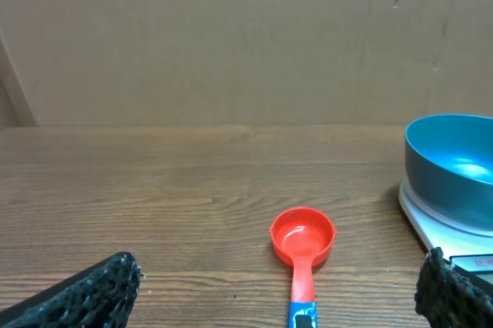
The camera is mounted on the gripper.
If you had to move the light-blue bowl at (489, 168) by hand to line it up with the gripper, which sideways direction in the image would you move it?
left
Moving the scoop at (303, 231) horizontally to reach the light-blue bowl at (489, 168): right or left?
right
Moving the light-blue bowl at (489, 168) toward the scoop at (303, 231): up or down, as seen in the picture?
down
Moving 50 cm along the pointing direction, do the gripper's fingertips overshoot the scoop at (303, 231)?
yes
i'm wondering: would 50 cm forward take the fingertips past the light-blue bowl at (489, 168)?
yes
